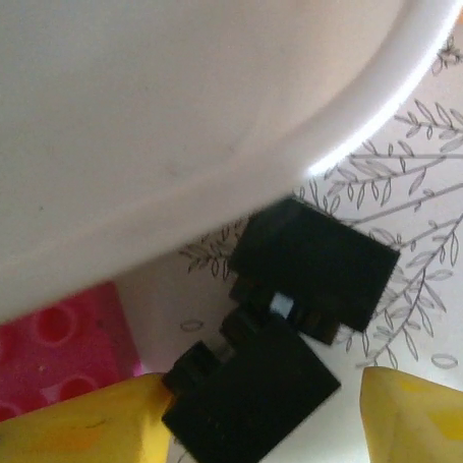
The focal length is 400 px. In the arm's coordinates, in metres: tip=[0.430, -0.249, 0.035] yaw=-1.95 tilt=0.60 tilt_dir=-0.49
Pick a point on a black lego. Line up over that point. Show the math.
Black lego: pixel (253, 405)
Going straight down, the gripper lands at: (266, 389)
Offset right in the picture ≈ -0.004 m
Offset up in the picture ≈ -0.001 m
Picture right, in the arm's axes = (cos(yaw), sin(yaw)) = (cos(-1.95), sin(-1.95)) = (-0.370, -0.929)
Picture up, in the arm's axes = (-sin(yaw), cos(yaw)) = (0.929, -0.370)
Move = offset right × picture right + offset up × picture up = -0.004 × (-0.370, -0.929) + (-0.001) × (0.929, -0.370) = (0.001, 0.004) m
Target = tip + move = (0.430, -0.249) + (0.001, 0.004) = (0.431, -0.245) m
Distance to move = √(0.001² + 0.004²) = 0.004 m
Lined up already (within 0.02 m)? 0.004 < 0.02, so yes
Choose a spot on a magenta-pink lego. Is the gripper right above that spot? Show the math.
Magenta-pink lego: pixel (42, 351)
Going straight down, the gripper lands at: (266, 389)
Offset right in the picture ≈ -0.050 m
Offset up in the picture ≈ 0.010 m
Picture right, in the arm's axes = (cos(yaw), sin(yaw)) = (cos(-1.95), sin(-1.95)) = (-0.370, -0.929)
Picture up, in the arm's axes = (-sin(yaw), cos(yaw)) = (0.929, -0.370)
Move = offset right × picture right + offset up × picture up = -0.050 × (-0.370, -0.929) + 0.010 × (0.929, -0.370) = (0.028, 0.043) m
Target = tip + move = (0.430, -0.249) + (0.028, 0.043) = (0.458, -0.206) m
Distance to move = √(0.028² + 0.043²) = 0.051 m
Lined up (within 0.02 m)? 0.051 ≥ 0.02, so no
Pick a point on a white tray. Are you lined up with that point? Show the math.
White tray: pixel (133, 122)
Going straight down, the gripper lands at: (266, 389)
Offset right in the picture ≈ -0.036 m
Offset up in the picture ≈ 0.071 m
Picture right, in the arm's axes = (cos(yaw), sin(yaw)) = (cos(-1.95), sin(-1.95)) = (-0.370, -0.929)
Picture up, in the arm's axes = (-sin(yaw), cos(yaw)) = (0.929, -0.370)
Move = offset right × picture right + offset up × picture up = -0.036 × (-0.370, -0.929) + 0.071 × (0.929, -0.370) = (0.079, 0.007) m
Target = tip + move = (0.430, -0.249) + (0.079, 0.007) = (0.509, -0.242) m
Distance to move = √(0.079² + 0.007²) = 0.079 m
Lined up (within 0.02 m)? 0.079 ≥ 0.02, so no
